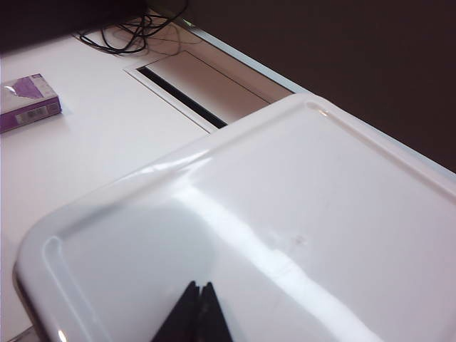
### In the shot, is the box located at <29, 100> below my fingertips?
no

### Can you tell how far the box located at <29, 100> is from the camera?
14.0 inches

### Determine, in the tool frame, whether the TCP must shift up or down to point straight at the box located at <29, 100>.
down

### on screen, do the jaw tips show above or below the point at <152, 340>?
above

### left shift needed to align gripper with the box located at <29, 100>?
yes

